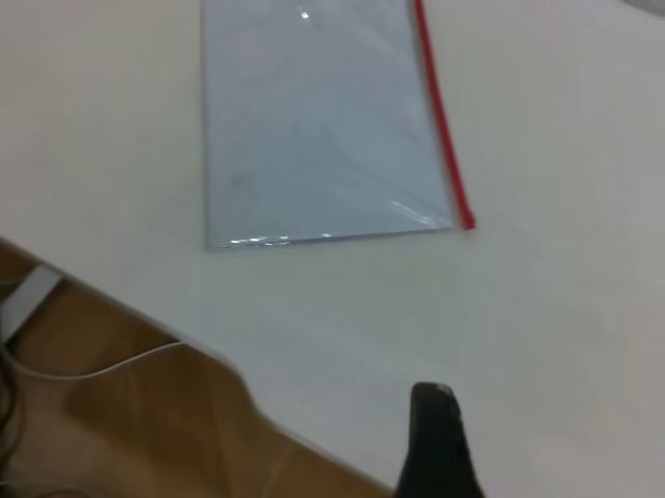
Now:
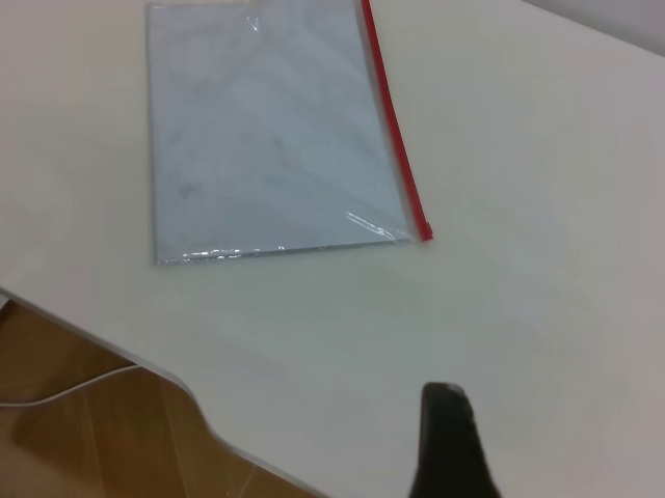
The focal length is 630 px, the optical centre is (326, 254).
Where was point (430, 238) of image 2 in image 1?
[473, 226]
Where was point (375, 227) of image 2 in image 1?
[420, 216]
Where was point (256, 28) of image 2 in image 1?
[307, 19]
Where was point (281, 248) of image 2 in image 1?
[327, 235]
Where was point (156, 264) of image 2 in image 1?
[208, 248]
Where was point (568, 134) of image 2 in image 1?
[618, 124]
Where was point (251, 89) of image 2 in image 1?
[300, 78]
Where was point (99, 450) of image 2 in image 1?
[145, 422]
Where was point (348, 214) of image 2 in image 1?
[393, 203]
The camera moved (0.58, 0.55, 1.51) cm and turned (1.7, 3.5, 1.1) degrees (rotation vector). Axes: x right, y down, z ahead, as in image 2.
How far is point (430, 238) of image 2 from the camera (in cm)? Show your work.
In image 1: (473, 226)
Lens distortion: small
Corrected for the turn = (473, 226) rotated by (-1.7, -3.5, -1.1) degrees = (432, 243)
Shift in y = 243 - 238 = 5 px, too small to triangulate
Depth by eye ≈ 55.6 cm
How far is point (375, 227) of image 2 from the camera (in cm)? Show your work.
In image 1: (420, 216)
Lens distortion: small
Corrected for the turn = (420, 216) rotated by (-1.7, -3.5, -1.1) degrees = (380, 234)
Shift in y = 234 - 227 = 7 px, too small to triangulate
Depth by eye ≈ 55.6 cm
